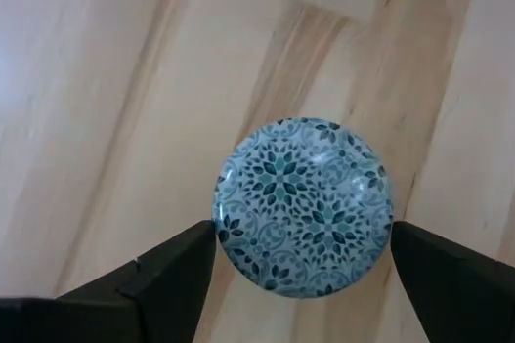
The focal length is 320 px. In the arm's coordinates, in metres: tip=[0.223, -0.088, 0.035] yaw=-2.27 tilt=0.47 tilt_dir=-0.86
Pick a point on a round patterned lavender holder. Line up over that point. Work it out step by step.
Round patterned lavender holder: pixel (303, 204)
Spot straight below the gripper: (305, 234)
Error right in the image ≈ -0.001 m
Error up in the image ≈ 0.009 m
Image right, in the arm's axes = (cos(yaw), sin(yaw)) = (cos(-2.27), sin(-2.27)) = (-0.644, -0.765)
Image up, in the arm's axes = (-sin(yaw), cos(yaw)) = (0.765, -0.644)
Move = error right * image right + error up * image up = -0.001 * (-0.644, -0.765) + 0.009 * (0.765, -0.644) = (0.008, -0.005) m
New position = tip + move = (0.223, -0.088) + (0.008, -0.005) = (0.231, -0.093) m
Length of the move = sqrt(0.008^2 + (-0.005)^2) = 0.009 m
Lined up before the move (within 0.02 m)? 0.009 < 0.02, so yes
